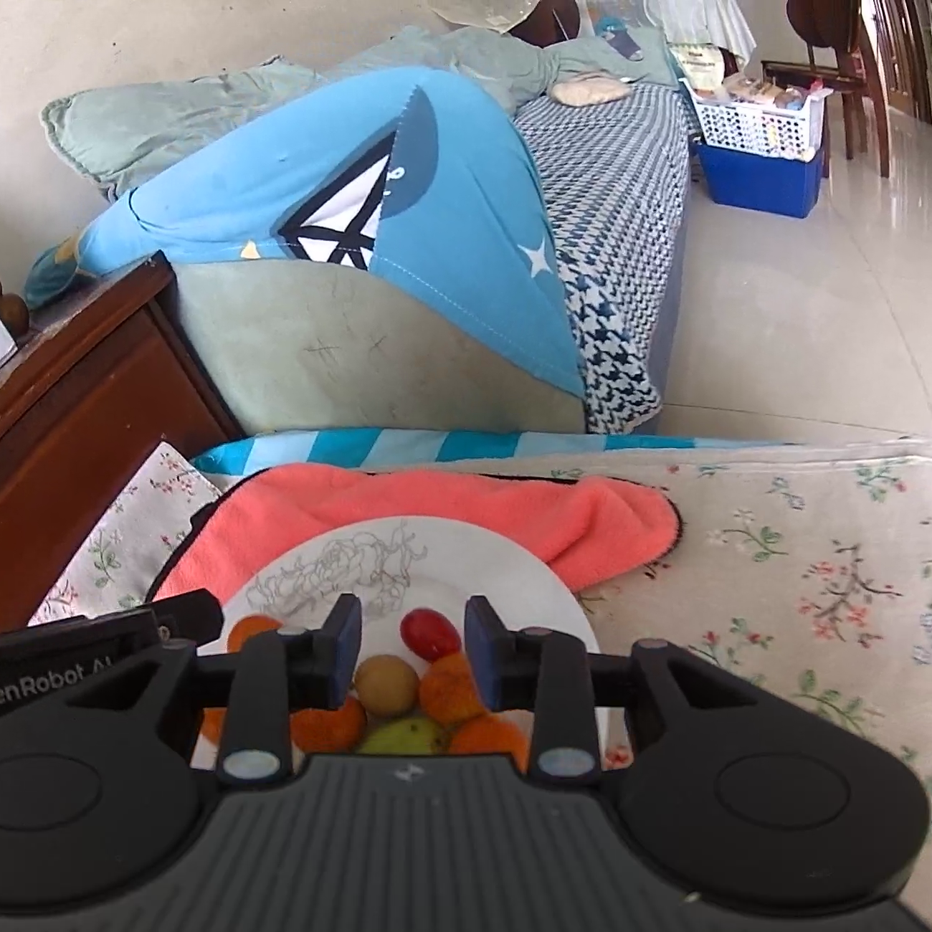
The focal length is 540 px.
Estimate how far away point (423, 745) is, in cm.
17.9
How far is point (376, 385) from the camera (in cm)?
38.2
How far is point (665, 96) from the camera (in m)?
1.076
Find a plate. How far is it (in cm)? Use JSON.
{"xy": [523, 573], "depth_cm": 22.9}
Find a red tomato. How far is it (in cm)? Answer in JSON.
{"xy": [430, 631], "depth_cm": 21.7}
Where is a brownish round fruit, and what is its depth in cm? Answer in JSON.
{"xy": [386, 682], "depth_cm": 20.3}
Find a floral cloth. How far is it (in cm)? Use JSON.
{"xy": [809, 573], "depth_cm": 19.5}
